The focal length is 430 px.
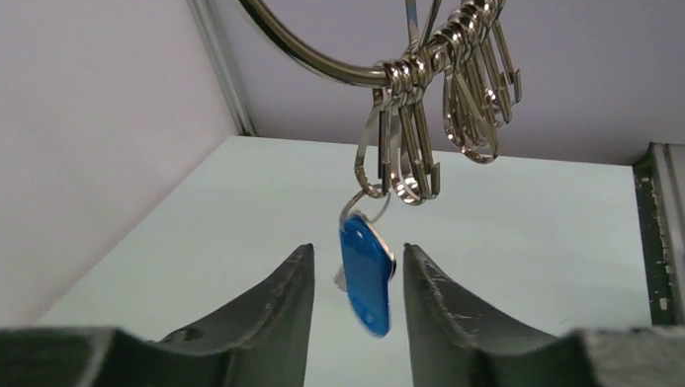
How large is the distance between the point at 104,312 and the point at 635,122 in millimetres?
776

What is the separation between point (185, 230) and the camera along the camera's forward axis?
2.147 ft

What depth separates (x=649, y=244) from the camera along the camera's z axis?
48.4cm

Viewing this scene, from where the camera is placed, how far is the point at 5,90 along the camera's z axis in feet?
1.70

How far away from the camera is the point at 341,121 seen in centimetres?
80.8

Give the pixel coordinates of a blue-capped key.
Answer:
(367, 283)

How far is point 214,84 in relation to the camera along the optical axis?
82.0 cm

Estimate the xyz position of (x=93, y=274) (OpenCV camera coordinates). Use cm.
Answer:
(-35.1, 11.5, 61.3)

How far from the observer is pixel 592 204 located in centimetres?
53.9

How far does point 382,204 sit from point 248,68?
401 millimetres

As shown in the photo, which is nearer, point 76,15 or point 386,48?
point 76,15

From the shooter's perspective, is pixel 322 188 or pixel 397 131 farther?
pixel 322 188

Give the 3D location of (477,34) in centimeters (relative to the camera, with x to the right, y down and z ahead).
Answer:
(3.5, -4.1, 10.9)

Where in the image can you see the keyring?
(289, 46)

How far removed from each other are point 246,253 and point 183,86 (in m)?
0.35

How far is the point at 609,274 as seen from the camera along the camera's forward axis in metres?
0.45

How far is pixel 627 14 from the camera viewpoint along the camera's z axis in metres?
0.52

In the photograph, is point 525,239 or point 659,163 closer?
point 525,239

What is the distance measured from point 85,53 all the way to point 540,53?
632mm
